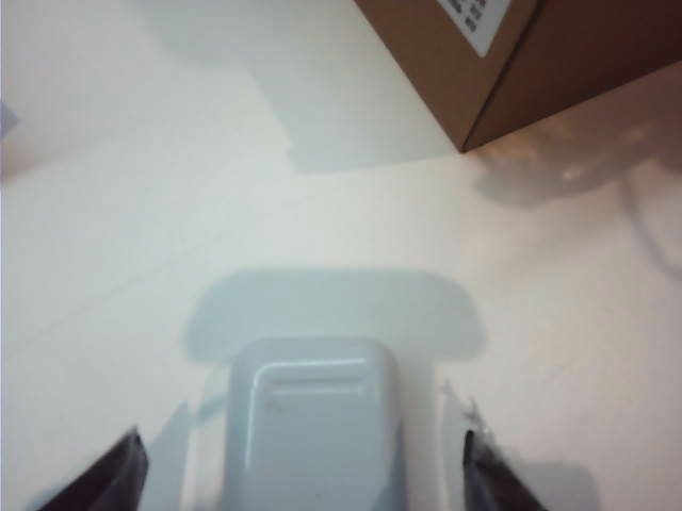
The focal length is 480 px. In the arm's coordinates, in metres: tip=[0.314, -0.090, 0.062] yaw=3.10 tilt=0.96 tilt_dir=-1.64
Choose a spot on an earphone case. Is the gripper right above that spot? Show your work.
Earphone case: at (310, 427)
Going straight down, the gripper lands at: (304, 456)
Offset right in the image ≈ 0.001 m
Offset up in the image ≈ 0.006 m
Image right, in the arm's axes = (cos(yaw), sin(yaw)) = (cos(3.10), sin(3.10)) = (-0.999, 0.042)
Image up, in the arm's axes = (-sin(yaw), cos(yaw)) = (-0.042, -0.999)
Move = offset right × image right + offset up × image up = 0.001 × (-0.999, 0.042) + 0.006 × (-0.042, -0.999) = (-0.001, -0.006) m
New position = tip + move = (0.314, -0.090) + (-0.001, -0.006) = (0.313, -0.096) m
Distance to move = √((-0.001)² + (-0.006)²) = 0.006 m
Lined up (within 0.02 m)? 0.006 < 0.02, so yes
